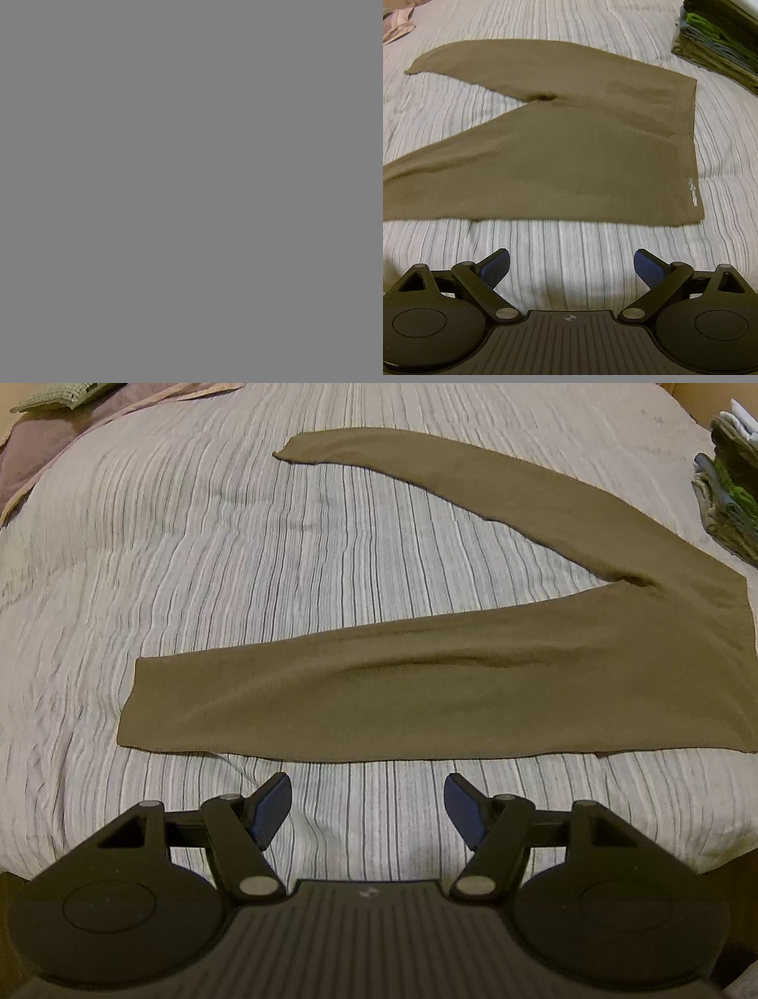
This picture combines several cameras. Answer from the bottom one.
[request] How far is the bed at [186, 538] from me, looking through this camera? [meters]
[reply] 0.433 m
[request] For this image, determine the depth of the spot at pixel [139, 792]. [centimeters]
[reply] 31.1 cm
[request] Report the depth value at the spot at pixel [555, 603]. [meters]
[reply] 0.377 m
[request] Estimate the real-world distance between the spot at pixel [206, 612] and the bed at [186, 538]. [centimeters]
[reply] 14.9 cm
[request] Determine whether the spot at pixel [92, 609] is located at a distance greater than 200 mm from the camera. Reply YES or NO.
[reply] YES
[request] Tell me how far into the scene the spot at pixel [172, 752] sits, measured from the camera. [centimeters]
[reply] 32.6 cm
